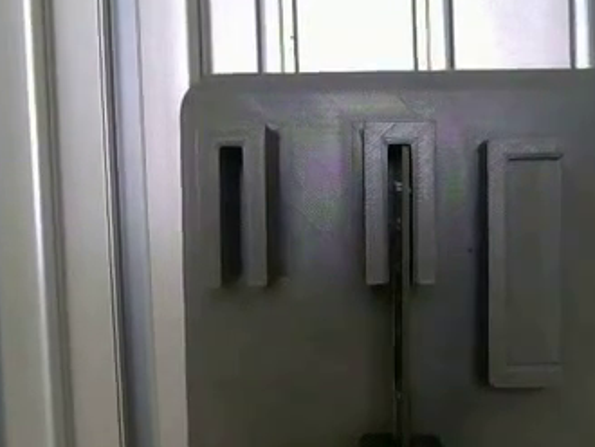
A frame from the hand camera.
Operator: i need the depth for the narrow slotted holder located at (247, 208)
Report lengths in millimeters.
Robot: 160
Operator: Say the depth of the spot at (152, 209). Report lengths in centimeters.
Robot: 18.4
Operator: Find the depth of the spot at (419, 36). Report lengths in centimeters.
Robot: 17.9
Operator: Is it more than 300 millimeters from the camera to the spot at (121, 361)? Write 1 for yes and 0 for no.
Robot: 0
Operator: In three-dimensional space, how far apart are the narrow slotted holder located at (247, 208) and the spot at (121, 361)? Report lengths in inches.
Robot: 2.3
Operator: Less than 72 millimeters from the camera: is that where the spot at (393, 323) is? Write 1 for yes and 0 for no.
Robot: 0
